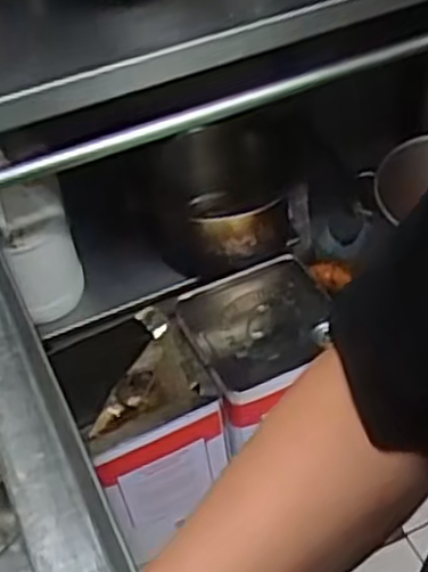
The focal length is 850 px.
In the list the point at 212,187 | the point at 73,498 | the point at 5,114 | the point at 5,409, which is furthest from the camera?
the point at 212,187

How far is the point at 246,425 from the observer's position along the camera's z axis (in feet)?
4.291

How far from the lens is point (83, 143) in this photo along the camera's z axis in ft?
3.564

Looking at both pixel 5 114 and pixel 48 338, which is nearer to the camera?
pixel 5 114

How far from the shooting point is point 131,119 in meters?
1.084

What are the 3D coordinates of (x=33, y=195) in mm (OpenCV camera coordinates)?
(-261, -128, 1291)

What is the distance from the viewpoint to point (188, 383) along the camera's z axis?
129.5cm

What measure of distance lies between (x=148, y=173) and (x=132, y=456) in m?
0.532

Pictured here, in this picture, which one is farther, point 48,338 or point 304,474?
point 48,338

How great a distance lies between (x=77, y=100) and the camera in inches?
40.10

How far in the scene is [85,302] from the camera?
1441 mm

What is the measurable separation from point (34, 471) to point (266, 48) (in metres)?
0.642

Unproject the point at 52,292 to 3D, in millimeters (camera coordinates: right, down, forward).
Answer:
(-258, 14, 1406)

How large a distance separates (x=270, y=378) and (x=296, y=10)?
0.524m

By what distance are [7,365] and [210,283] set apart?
751mm

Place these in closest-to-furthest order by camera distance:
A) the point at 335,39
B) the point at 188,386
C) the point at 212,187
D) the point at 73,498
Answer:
the point at 73,498, the point at 335,39, the point at 188,386, the point at 212,187

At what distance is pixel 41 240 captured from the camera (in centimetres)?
134.5

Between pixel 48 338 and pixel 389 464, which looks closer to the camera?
pixel 389 464

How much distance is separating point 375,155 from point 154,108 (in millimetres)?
1131

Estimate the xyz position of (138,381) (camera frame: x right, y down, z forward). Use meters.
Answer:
(-0.115, 0.147, 1.305)

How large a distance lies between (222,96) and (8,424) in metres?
0.582

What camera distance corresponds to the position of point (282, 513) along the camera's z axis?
1.278ft

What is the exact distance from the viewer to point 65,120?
1.037 metres
